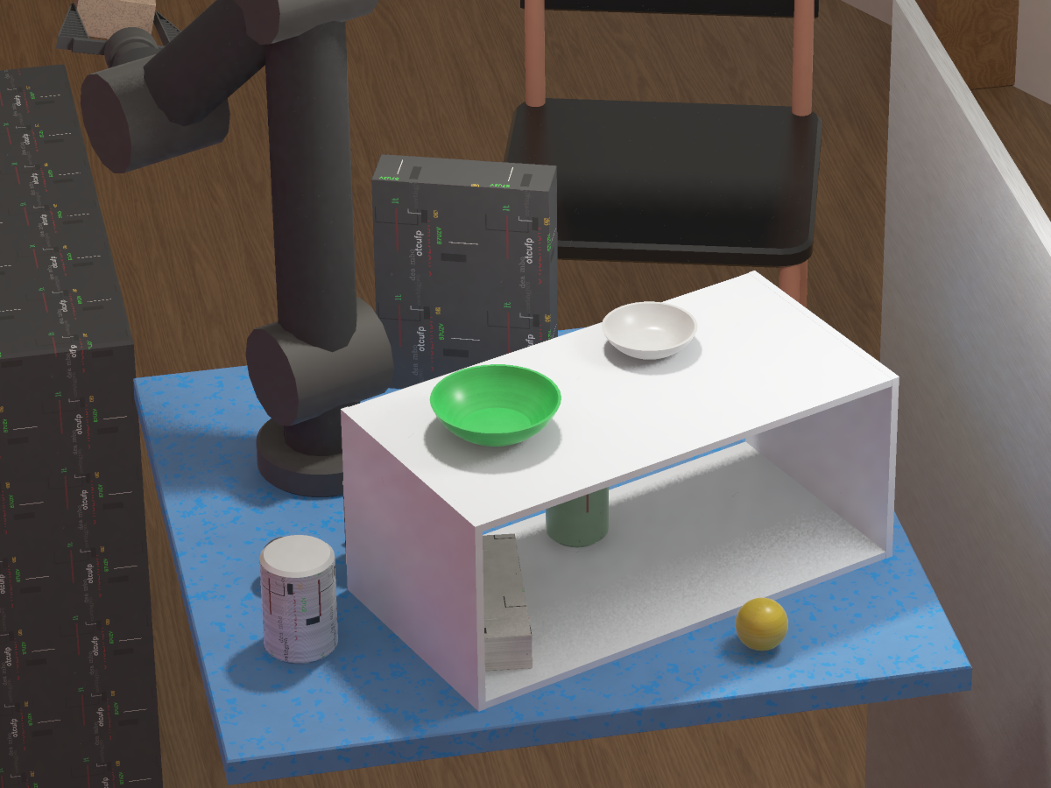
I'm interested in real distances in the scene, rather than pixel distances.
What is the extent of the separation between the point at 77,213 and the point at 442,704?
1364mm

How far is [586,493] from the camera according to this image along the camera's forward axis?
4338 millimetres

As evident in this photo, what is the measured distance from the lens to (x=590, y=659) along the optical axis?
14.598ft

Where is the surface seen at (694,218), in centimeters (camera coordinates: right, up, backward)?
(23.0, 23.9, -613.6)

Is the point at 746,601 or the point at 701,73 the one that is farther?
the point at 701,73

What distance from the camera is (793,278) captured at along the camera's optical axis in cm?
608.7

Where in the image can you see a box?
(504, 606)

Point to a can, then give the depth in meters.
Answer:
(299, 599), 4.417 meters

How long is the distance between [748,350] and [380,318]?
0.49 m

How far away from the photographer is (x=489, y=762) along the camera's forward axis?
585.3 centimetres

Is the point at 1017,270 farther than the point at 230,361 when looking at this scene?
No

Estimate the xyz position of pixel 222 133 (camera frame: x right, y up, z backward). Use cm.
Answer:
(-31.2, 26.9, -464.1)

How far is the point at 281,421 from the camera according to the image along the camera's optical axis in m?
4.70

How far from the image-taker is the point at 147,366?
264.03 inches

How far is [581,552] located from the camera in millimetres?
4611

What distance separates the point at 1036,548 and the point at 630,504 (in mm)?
429

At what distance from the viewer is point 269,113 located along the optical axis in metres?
4.54

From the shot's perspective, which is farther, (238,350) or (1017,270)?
(238,350)

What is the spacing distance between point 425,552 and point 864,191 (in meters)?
2.86
